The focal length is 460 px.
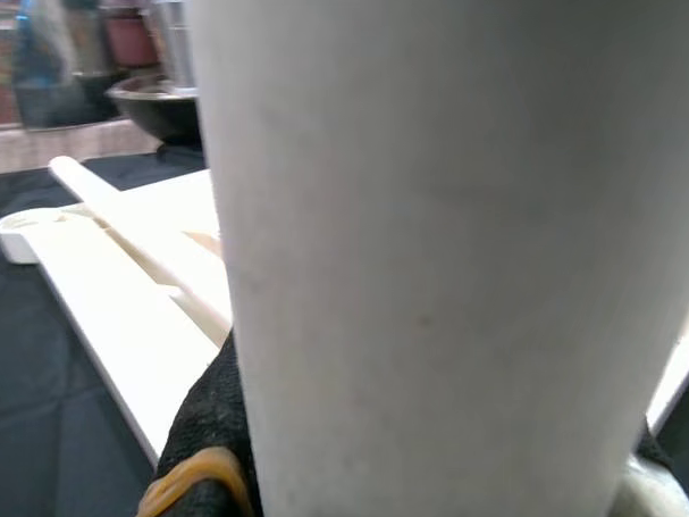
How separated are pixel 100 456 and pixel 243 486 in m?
0.229

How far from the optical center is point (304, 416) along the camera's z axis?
0.188ft

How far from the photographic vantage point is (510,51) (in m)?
0.037

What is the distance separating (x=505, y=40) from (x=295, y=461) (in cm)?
5.4

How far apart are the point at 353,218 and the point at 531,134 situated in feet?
0.057

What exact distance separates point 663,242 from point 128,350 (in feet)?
0.919

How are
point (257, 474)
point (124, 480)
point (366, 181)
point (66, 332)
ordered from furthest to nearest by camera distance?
1. point (66, 332)
2. point (124, 480)
3. point (257, 474)
4. point (366, 181)

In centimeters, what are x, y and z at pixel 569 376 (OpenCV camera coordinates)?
(2.4, 1.3, 5.0)

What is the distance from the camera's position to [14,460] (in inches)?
9.67

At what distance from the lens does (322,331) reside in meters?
0.051

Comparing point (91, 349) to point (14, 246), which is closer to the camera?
point (91, 349)

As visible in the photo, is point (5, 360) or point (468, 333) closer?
point (468, 333)

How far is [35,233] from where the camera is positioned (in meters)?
0.410

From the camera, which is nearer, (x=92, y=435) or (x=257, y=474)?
(x=257, y=474)

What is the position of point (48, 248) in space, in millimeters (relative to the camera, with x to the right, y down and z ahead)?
(-249, -9, 385)

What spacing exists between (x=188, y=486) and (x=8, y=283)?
434mm

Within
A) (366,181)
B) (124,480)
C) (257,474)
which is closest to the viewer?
(366,181)

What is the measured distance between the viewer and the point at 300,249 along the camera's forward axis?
0.159ft

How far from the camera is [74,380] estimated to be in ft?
0.972

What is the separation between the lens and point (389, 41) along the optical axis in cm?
3.8

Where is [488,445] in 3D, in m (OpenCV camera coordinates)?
(0.017, 0.021, 0.053)

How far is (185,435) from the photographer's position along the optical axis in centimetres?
6.6

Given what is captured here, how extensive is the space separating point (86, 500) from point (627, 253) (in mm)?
264
